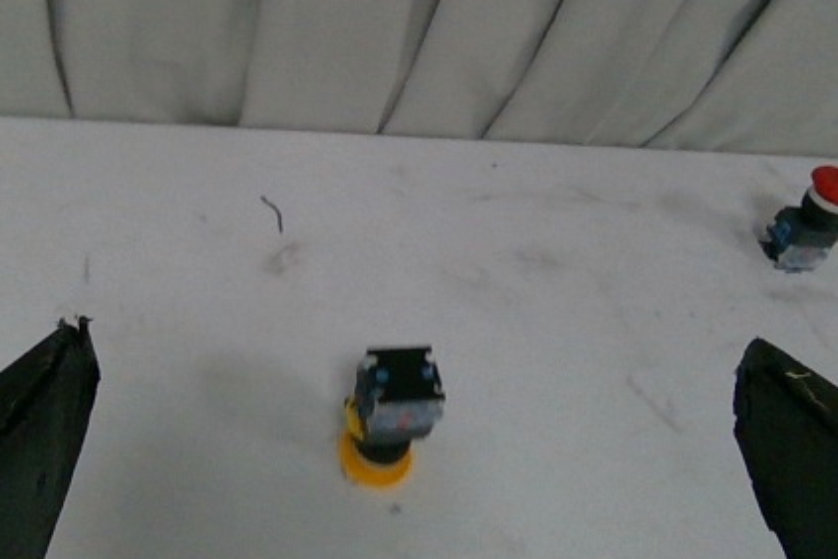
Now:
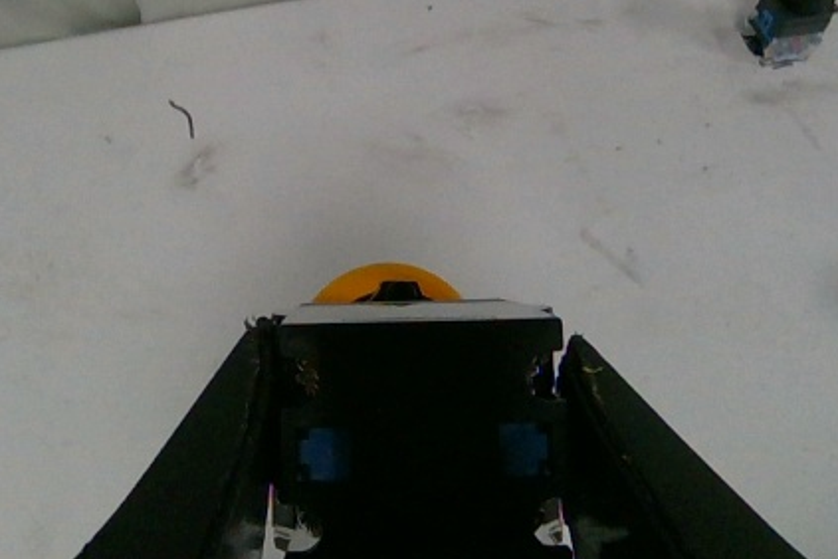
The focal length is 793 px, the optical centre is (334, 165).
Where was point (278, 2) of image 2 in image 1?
[363, 134]
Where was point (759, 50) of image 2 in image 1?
[774, 255]
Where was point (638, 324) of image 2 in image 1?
[679, 468]
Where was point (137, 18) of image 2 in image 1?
[235, 121]
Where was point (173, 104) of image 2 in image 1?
[265, 200]
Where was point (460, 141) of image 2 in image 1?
[520, 282]
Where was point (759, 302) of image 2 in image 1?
hidden
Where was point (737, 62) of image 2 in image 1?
[755, 262]
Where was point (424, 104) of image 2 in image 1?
[489, 244]
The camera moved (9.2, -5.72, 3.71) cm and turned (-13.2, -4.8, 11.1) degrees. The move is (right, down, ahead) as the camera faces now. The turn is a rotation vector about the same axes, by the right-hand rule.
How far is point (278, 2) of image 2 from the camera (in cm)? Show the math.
In image 1: (363, 134)
Lens distortion: small
With the camera's turn undone = (363, 134) rotated by (13.2, 4.8, -11.1) degrees = (407, -66)
Parallax in x = 407 - 278 = 129 px
Pixels from centre = 407 - 334 = 73 px
Depth = (focal length · move right - pixels from centre · move ahead) / parallax = (793 · 9.2 - 73 · 3.71) / 129 = (7295.6 - 270.83) / 129 = 7024.77 / 129 = 54.5 cm
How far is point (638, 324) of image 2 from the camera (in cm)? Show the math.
In image 1: (679, 468)
Lens distortion: small
With the camera's turn undone = (679, 468) rotated by (13.2, 4.8, -11.1) degrees = (776, 205)
Parallax in x = 776 - 638 = 138 px
Pixels from centre = 776 - 334 = 442 px
Depth = (focal length · move right - pixels from centre · move ahead) / parallax = (793 · 9.2 - 442 · 3.71) / 138 = (7295.6 - 1639.82) / 138 = 5655.78 / 138 = 41.0 cm
